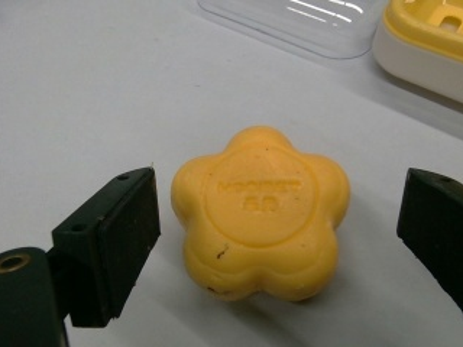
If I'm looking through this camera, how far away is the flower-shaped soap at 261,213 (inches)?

4.0 in

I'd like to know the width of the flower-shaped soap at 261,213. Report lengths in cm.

5.8 cm

